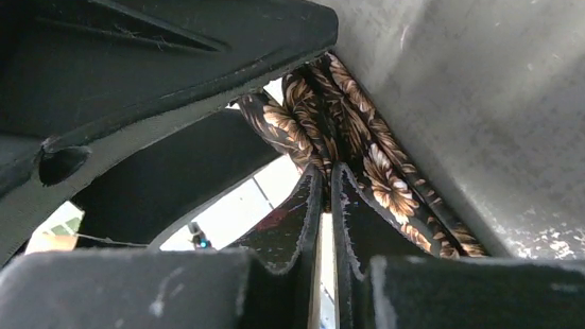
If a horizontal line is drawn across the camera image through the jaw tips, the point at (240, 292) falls below it.
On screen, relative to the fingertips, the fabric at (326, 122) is higher.
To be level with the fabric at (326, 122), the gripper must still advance 0.4 inches.
